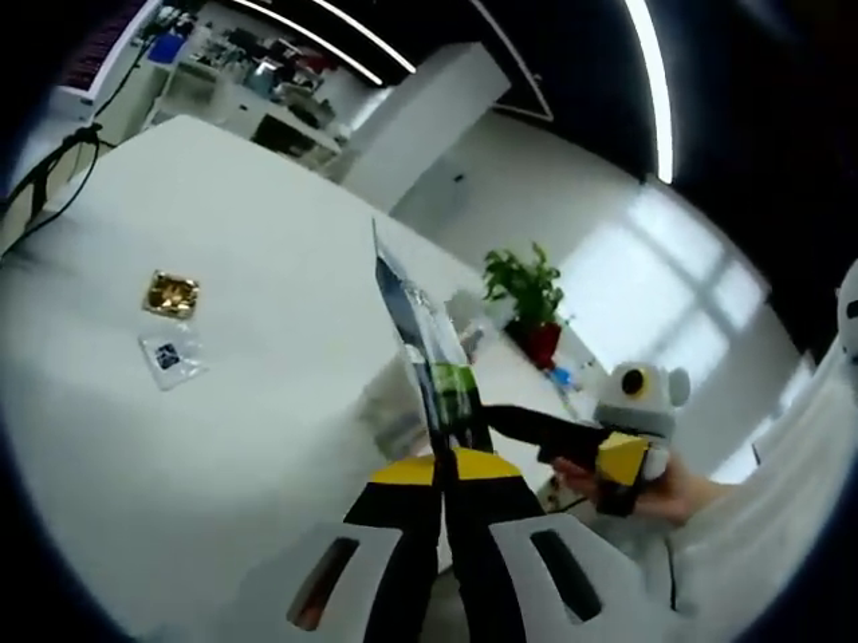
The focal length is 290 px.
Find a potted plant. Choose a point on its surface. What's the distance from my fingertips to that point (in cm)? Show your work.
Where the fingertips would meet: pixel (429, 429), depth ≈ 12.4 cm
Potted plant: pixel (514, 280), depth ≈ 102.5 cm
Ahead = object depth − fingertip depth = 102.5 − 12.4 = 90.1 cm
Right of the fingertips ≈ 29.6 cm
Down from the fingertips ≈ -19.6 cm
Total distance = √(ahead² + right² + down²) = √(90.1² + 29.6² + (-19.6)²) = 96.8 cm
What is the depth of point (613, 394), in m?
0.216
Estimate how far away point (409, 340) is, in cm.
11.3
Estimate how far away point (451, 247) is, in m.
3.257
